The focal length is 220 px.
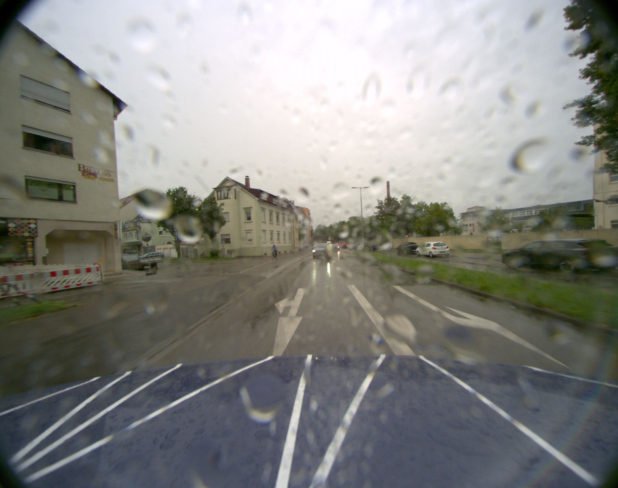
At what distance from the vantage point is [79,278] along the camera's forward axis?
482 inches

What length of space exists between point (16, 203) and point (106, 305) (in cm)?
1148

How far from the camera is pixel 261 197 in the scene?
1372 inches

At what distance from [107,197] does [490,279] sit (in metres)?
21.9

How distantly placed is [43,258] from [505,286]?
2193cm

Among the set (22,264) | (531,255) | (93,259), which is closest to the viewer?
(531,255)

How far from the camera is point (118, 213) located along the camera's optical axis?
15232mm

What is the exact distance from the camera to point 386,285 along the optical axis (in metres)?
8.21

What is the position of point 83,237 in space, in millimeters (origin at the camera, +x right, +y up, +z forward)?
(-15591, 637, 14942)

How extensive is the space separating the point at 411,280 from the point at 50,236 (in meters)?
21.7

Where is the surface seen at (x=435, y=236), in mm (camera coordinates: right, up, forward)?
(21700, 1809, 37461)

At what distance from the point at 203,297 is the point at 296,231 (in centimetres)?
4462

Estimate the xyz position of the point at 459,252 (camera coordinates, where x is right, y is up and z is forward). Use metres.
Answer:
(16.48, -0.69, 24.00)

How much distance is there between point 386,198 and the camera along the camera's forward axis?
177ft

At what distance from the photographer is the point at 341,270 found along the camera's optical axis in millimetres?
12898

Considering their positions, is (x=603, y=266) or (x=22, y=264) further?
(x=22, y=264)

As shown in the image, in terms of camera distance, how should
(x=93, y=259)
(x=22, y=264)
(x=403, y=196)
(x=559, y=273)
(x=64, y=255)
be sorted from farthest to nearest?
1. (x=403, y=196)
2. (x=93, y=259)
3. (x=64, y=255)
4. (x=22, y=264)
5. (x=559, y=273)

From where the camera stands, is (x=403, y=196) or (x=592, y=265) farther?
(x=403, y=196)

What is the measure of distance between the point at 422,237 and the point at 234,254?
30130 mm

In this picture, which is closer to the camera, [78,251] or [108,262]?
[78,251]

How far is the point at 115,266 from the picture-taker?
1510cm

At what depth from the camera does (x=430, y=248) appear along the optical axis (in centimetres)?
2079

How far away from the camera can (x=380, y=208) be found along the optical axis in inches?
2118
